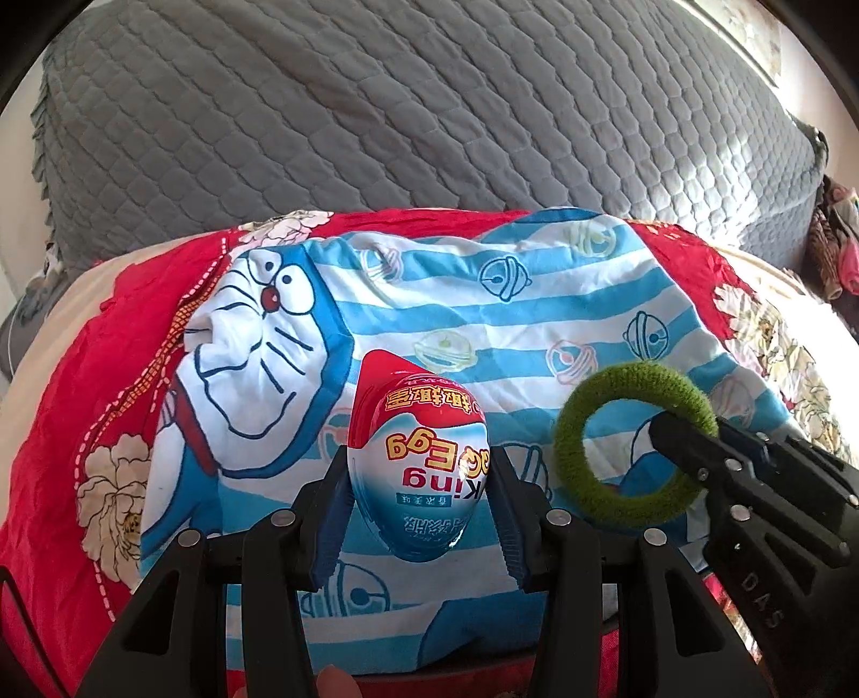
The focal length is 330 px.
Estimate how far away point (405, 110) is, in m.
0.316
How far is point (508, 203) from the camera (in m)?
0.411
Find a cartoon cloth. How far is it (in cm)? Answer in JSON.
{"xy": [517, 311], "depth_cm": 22.0}
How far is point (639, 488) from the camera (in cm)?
13.7
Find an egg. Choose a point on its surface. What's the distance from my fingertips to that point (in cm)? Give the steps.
Where the fingertips would meet: pixel (423, 454), depth ~ 13.1 cm
Egg: pixel (419, 446), depth ~ 9.1 cm
Ahead = object depth - fingertip depth = 9.1 - 13.1 = -4.0 cm
Right of the fingertips ~ -0.1 cm
Down from the fingertips ~ -1.3 cm
Total distance = sqrt(ahead**2 + right**2 + down**2) = sqrt((-4.0)**2 + (-0.1)**2 + (-1.3)**2) = 4.2 cm
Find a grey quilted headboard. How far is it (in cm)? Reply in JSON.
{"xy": [183, 163], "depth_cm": 29.3}
